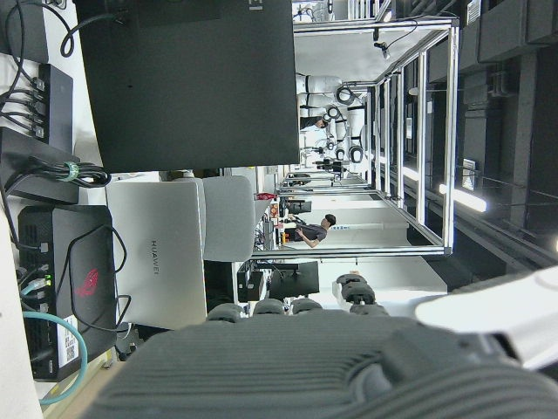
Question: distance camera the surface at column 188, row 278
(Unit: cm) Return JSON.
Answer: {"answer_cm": 81.1}

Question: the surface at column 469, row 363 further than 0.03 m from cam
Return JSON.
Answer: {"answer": true}

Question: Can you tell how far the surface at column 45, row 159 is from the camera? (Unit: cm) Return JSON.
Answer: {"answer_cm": 58.5}

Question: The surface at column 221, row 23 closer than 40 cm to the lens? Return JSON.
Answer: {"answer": false}

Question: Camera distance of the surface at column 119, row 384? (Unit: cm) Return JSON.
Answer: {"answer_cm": 8.4}

